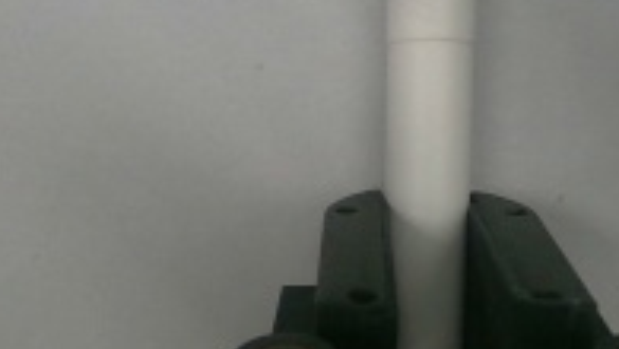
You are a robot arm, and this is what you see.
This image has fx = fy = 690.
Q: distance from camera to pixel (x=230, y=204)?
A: The camera is separated from pixel (x=230, y=204) by 10.7 centimetres.
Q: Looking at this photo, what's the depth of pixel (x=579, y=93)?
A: From the viewpoint of this photo, pixel (x=579, y=93) is 10.0 centimetres away.
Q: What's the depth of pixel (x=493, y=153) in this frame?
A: The estimated depth of pixel (x=493, y=153) from the camera is 10.1 centimetres.
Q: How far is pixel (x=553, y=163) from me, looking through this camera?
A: In camera coordinates, pixel (x=553, y=163) has a depth of 10.1 centimetres.
